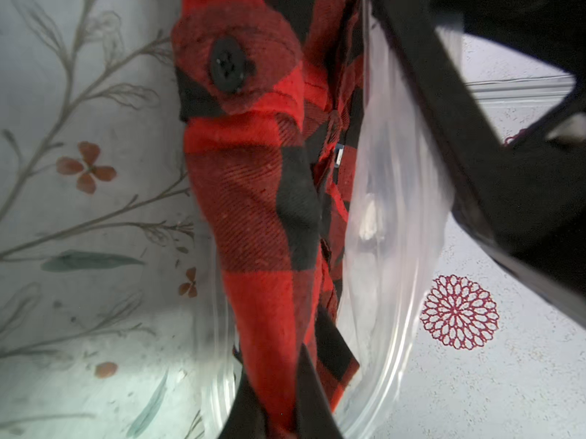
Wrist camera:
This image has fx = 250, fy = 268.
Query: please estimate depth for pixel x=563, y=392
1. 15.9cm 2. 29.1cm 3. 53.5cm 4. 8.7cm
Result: 3
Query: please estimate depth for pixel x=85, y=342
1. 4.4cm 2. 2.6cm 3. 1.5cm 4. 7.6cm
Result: 4
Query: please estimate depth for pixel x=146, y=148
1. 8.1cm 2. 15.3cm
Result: 1
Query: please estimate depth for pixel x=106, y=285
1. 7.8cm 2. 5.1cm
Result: 1
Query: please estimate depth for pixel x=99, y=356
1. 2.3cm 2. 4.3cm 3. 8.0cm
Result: 3
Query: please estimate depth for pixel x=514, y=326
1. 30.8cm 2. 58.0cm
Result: 2
